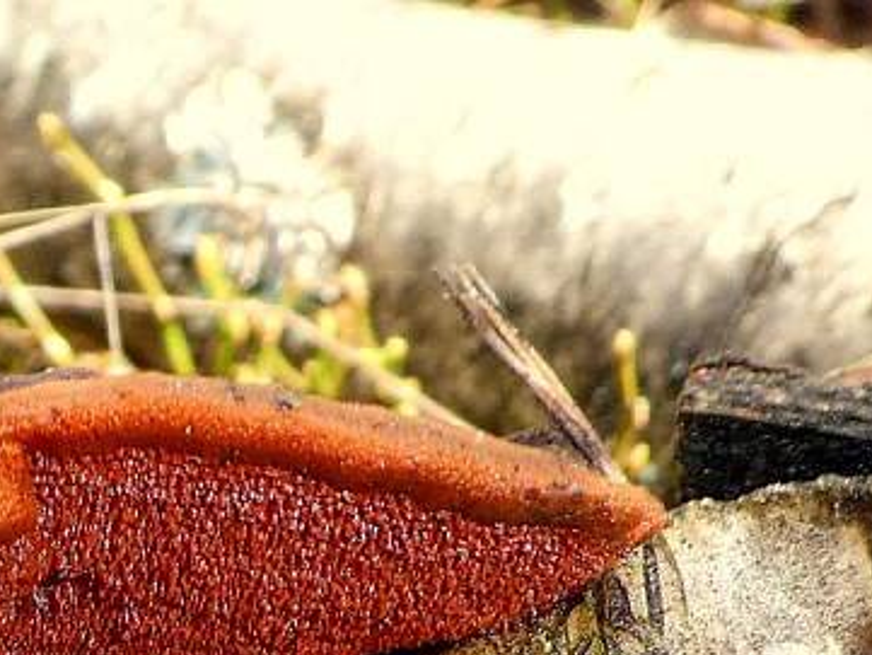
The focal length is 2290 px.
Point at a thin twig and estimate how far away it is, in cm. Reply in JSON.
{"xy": [525, 363], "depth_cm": 14.9}
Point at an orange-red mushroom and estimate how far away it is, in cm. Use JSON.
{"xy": [1, 540], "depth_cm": 12.0}
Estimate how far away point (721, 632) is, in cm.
13.1
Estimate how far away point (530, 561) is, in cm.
12.6
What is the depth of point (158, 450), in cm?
11.6
